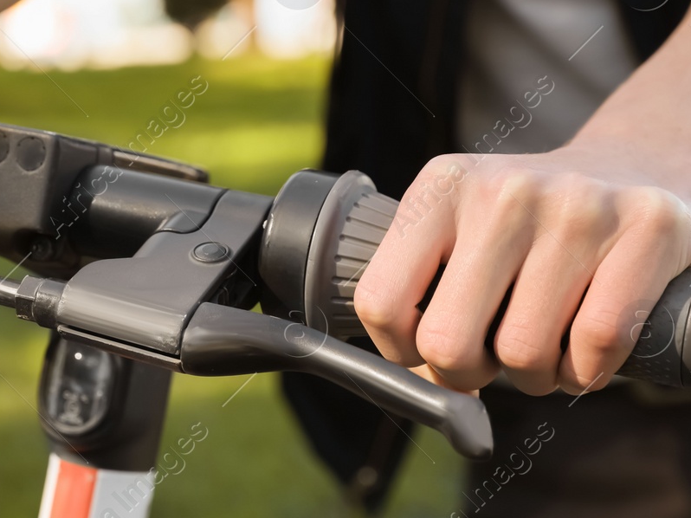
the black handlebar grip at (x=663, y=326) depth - 452 millimetres
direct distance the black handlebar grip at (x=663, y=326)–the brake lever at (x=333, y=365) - 92 millimetres
